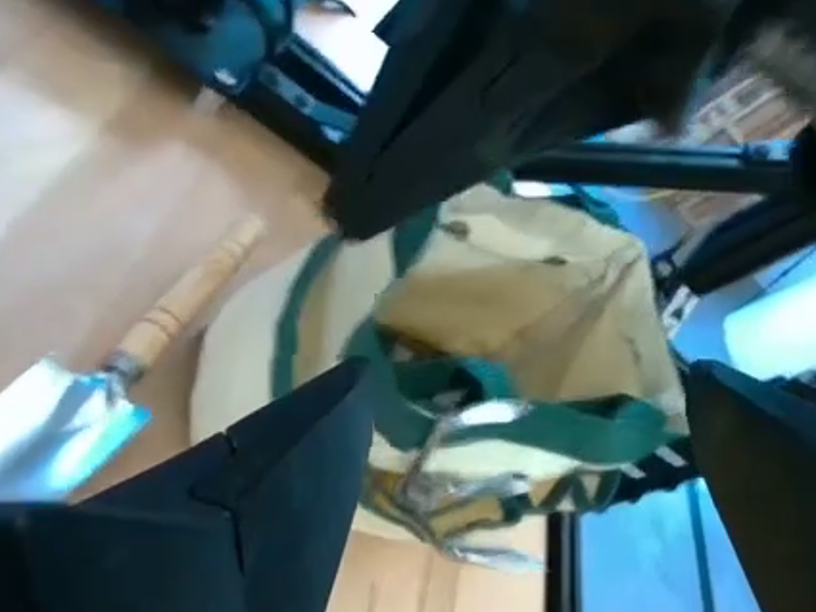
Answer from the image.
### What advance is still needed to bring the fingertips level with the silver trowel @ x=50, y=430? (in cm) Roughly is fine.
~9 cm

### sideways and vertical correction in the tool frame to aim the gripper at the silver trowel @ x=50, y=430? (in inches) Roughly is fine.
left: 6 in; down: 3 in

